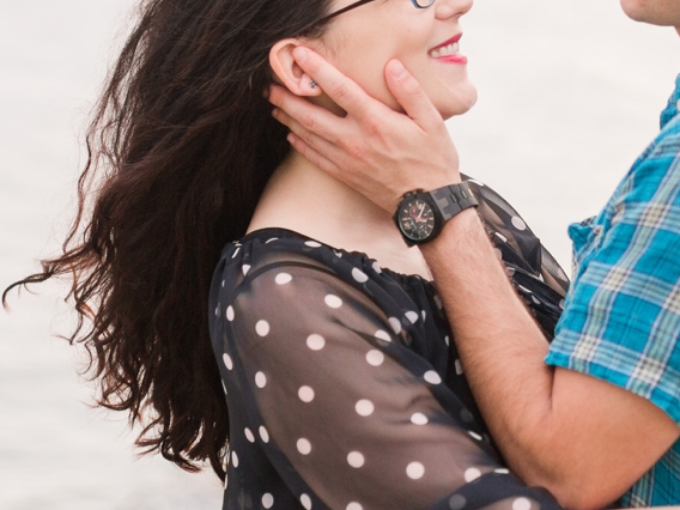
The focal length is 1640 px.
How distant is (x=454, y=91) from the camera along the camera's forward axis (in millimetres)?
2183

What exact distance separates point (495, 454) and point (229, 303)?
0.37 meters

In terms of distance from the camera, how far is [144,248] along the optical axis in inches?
89.5

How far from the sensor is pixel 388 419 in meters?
1.87

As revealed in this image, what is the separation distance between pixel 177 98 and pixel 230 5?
0.47 ft

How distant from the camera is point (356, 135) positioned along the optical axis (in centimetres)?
203

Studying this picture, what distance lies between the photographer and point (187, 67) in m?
2.18

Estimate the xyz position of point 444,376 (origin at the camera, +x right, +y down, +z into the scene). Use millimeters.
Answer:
(132, 154, 2066)

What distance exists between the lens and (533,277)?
231cm

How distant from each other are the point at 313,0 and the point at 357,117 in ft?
0.63

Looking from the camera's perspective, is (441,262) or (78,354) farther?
(78,354)

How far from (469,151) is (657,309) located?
39.8 feet

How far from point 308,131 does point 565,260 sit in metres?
8.88

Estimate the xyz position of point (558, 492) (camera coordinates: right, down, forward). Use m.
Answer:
(0.25, 0.27, 1.87)

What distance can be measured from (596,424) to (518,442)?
0.11 metres

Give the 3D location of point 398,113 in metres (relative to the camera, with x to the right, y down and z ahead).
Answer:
(0.07, -0.18, 2.08)

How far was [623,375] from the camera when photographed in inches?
69.1

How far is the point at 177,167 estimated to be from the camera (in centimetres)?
220

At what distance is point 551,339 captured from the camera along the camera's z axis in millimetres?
2096

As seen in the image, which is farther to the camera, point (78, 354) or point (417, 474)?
point (78, 354)
